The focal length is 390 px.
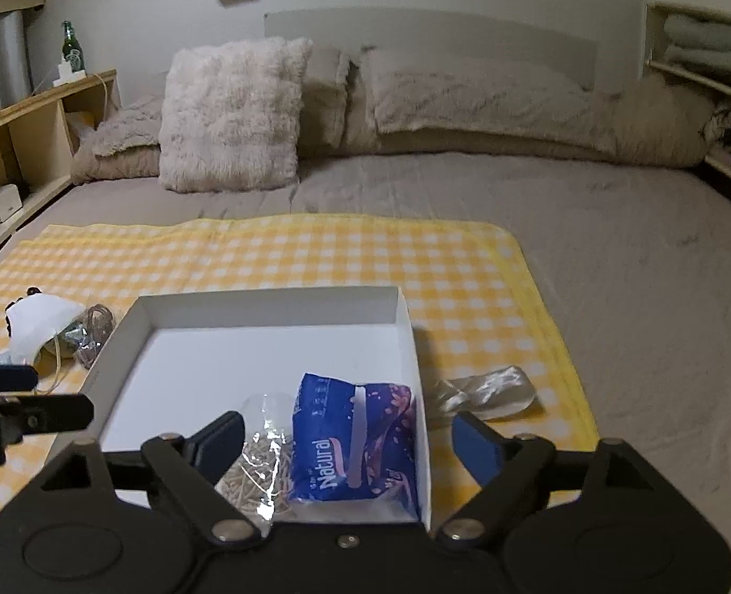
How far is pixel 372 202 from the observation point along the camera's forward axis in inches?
28.29

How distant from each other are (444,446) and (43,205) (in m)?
1.102

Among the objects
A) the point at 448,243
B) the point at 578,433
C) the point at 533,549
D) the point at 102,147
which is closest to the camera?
the point at 533,549

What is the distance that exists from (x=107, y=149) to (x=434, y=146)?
86.2 cm

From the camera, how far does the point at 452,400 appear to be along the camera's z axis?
34.4 cm

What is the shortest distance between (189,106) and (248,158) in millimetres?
204

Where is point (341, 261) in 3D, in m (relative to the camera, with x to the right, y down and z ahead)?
(-0.034, -0.050, 0.557)

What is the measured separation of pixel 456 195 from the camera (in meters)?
0.738

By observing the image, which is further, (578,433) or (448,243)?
(448,243)

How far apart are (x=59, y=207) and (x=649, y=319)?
1247 millimetres

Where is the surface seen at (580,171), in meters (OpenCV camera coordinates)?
(0.552, -0.329, 0.872)

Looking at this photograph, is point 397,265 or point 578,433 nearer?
point 578,433

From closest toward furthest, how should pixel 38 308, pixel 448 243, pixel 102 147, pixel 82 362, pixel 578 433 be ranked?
pixel 578 433
pixel 82 362
pixel 38 308
pixel 448 243
pixel 102 147

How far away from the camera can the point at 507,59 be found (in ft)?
3.613

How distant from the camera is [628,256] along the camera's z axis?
562mm

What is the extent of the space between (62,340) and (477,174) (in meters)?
0.838

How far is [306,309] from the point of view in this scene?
1.426 ft

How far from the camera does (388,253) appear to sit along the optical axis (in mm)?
572

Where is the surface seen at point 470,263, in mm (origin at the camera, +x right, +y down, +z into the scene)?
(150, -48, 548)

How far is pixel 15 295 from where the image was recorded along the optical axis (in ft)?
1.605

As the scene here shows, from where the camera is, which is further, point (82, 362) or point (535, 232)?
point (535, 232)

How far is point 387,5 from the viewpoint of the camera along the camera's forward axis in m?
0.996

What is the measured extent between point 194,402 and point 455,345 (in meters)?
0.280
